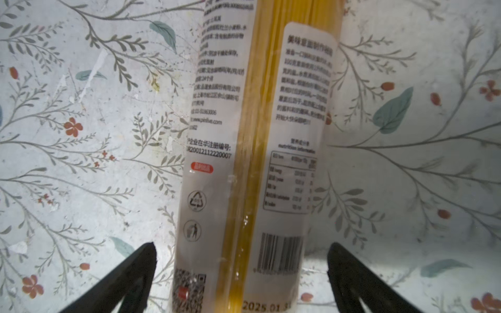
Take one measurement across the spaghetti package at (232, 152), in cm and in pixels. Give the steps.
True span ≈ 7.5 cm
Edges: (187, 147), (316, 163)
Span in the image = sqrt((316 - 187)^2 + (163 - 147)^2) = 130 px
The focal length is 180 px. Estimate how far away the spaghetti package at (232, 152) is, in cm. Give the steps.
Depth = focal length * true span / span in the image = 180 * 7.5 / 130 = 10.4 cm
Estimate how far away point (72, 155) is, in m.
0.134
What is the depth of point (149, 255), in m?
0.086
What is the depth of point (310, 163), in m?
0.099
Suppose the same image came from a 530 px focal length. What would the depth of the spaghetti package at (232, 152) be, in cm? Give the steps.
Depth = focal length * true span / span in the image = 530 * 7.5 / 130 = 30.6 cm
